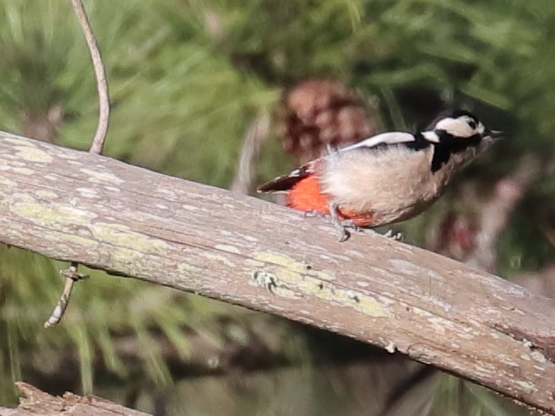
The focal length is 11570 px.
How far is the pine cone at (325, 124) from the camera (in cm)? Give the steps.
Opposite edges: (277, 134), (361, 99)
Physical size ≈ 7.6 cm
Size in pixels = √((361 - 277)² + (134 - 99)²) = 91 px
Distance from the camera = focal length × physical size / size in pixels = 11570 × 7.6 / 91 = 966.3 cm
